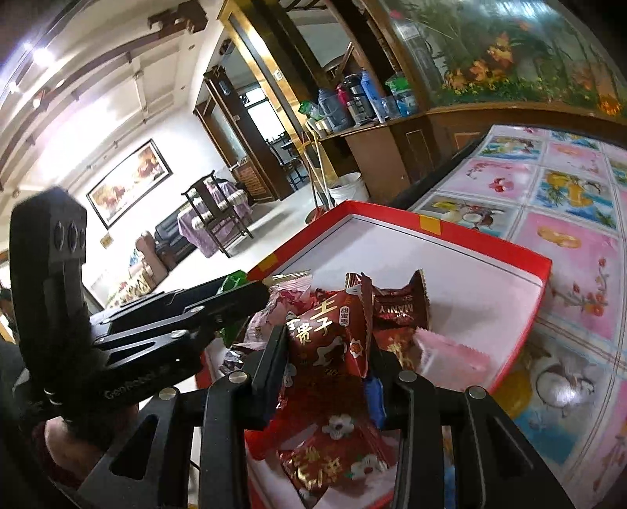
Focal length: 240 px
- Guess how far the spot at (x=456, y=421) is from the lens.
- It's roughly 6.1 cm from the lens.
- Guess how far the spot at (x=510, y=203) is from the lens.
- It's roughly 22.0 cm from the lens.
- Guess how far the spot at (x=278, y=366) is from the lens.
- It's roughly 8.8 cm from the lens.
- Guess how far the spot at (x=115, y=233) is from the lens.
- It's roughly 331.7 cm from the lens.
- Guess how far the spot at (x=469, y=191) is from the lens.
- It's roughly 27.9 cm from the lens.
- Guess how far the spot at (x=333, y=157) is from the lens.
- It's roughly 192.1 cm from the lens.
